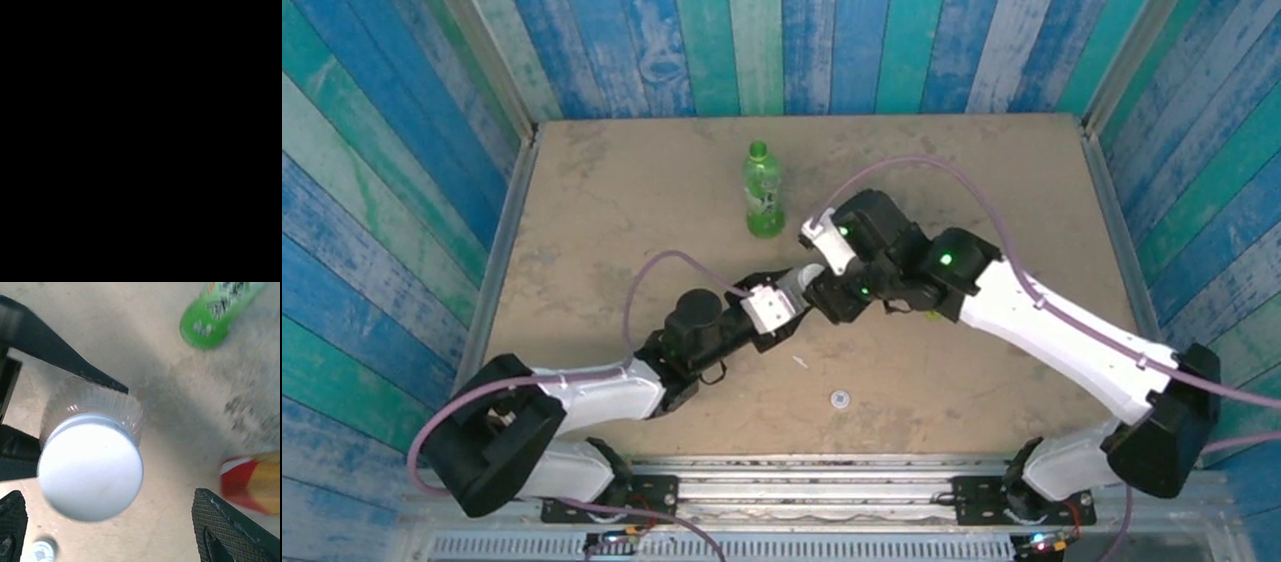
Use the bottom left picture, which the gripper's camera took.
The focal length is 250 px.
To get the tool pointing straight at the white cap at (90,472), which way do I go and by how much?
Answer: left 0.7 centimetres and up 1.5 centimetres
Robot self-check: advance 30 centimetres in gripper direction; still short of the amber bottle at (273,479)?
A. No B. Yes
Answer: A.
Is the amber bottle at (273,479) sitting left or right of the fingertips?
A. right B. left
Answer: A.
